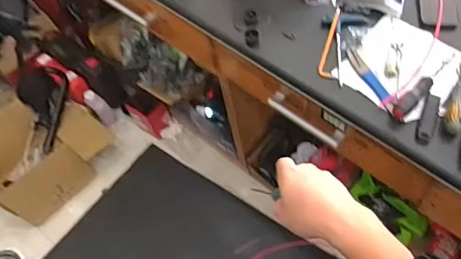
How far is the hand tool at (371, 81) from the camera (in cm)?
78.9
